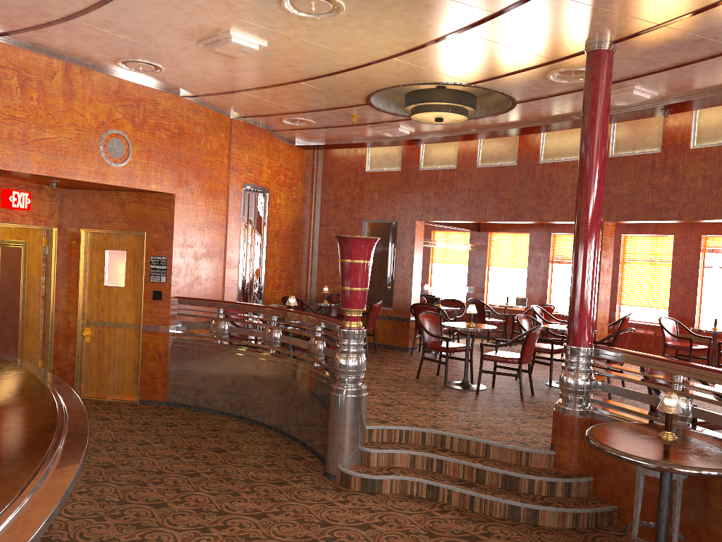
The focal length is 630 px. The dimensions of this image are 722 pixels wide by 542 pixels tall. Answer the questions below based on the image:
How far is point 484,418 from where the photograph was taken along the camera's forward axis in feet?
19.3

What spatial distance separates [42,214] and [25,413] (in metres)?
4.67

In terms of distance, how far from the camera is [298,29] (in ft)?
16.1

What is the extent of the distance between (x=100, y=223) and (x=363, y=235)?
14.3 ft

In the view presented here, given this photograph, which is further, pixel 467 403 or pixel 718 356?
pixel 718 356

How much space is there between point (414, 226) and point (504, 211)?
1.53 m

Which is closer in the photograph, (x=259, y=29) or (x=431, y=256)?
(x=259, y=29)

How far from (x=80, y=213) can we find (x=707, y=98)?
6.79m

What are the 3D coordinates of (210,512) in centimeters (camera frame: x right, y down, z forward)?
(-107, 164, 443)

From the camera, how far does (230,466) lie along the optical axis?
5.36 meters

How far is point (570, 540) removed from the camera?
169 inches

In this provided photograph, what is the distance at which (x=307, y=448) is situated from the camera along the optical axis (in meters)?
5.93

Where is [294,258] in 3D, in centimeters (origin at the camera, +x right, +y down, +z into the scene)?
(-109, -34, 1023)

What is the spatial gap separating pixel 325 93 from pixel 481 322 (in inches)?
219

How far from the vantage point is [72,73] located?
6.04 meters

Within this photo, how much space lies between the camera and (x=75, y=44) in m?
5.60

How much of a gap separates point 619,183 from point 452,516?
4858 millimetres

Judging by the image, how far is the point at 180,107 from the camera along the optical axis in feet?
23.4

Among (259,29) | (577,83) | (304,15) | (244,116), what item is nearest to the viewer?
(304,15)

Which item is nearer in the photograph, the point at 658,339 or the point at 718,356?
the point at 718,356

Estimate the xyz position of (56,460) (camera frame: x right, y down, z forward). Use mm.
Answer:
(-1165, 690, 2389)

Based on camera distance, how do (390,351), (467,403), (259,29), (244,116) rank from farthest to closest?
(390,351) > (244,116) > (467,403) > (259,29)

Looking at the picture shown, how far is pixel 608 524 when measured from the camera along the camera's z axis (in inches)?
180
